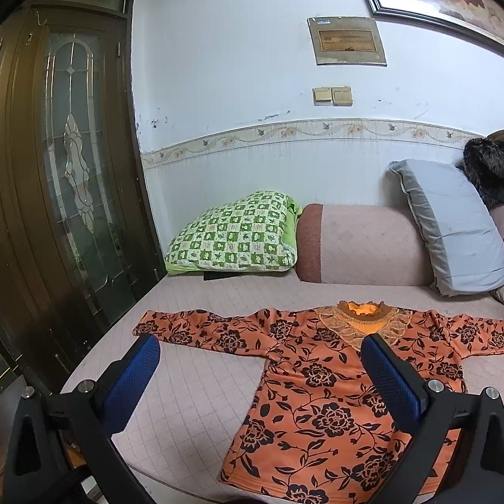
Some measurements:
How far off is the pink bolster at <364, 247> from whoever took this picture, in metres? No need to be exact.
It's about 0.76 metres away.
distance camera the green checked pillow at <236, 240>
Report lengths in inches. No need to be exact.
About 33 inches.
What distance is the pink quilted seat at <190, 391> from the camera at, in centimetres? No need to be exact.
Roughly 44 centimetres from the viewpoint.
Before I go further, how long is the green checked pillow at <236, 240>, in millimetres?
That's around 478 millimetres.
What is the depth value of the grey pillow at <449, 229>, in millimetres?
Depth: 573 millimetres.
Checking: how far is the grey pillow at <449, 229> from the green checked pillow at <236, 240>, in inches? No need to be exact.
approx 29 inches
